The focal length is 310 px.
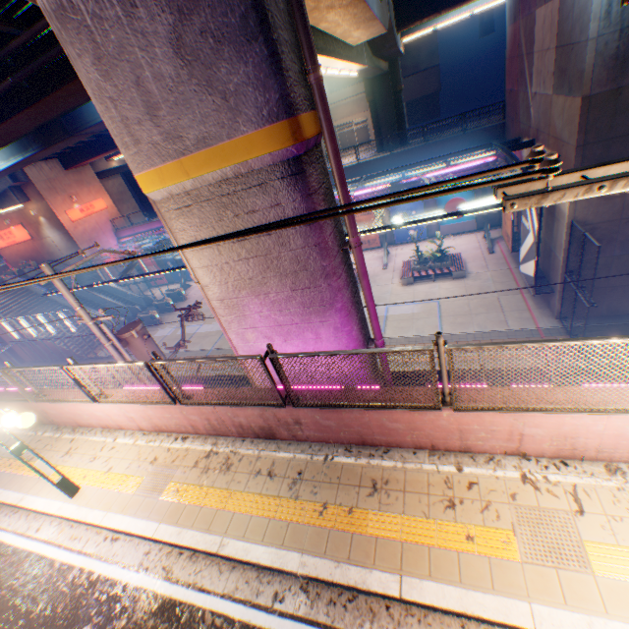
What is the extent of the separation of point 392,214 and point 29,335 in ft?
107

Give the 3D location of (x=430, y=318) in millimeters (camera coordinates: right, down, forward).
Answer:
(6527, 248, 17625)

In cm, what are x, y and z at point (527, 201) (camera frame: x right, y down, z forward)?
(141, -75, 209)

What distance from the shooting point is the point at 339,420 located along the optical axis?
210 inches

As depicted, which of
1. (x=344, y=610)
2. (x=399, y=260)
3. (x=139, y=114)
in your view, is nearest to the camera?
(x=344, y=610)

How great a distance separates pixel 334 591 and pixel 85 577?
4391 mm

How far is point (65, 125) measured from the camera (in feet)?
51.8

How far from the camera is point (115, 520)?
586 cm

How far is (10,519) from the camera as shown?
6895 mm

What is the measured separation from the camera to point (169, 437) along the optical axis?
721 cm

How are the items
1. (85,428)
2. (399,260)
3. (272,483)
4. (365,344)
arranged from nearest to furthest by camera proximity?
1. (272,483)
2. (365,344)
3. (85,428)
4. (399,260)

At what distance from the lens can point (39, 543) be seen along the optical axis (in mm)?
6172

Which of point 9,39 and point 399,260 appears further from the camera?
point 399,260

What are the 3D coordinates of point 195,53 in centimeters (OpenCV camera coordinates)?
(-158, -346, 417)

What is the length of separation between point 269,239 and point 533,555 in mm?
5708

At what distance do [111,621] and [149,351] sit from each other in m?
7.34

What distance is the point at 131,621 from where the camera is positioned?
4.62 m

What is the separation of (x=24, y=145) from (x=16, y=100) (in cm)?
1012

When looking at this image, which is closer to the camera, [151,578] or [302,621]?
[302,621]

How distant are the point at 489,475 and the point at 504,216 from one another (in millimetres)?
18903

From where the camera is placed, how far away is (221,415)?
20.5ft

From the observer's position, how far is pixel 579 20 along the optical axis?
32.5 ft
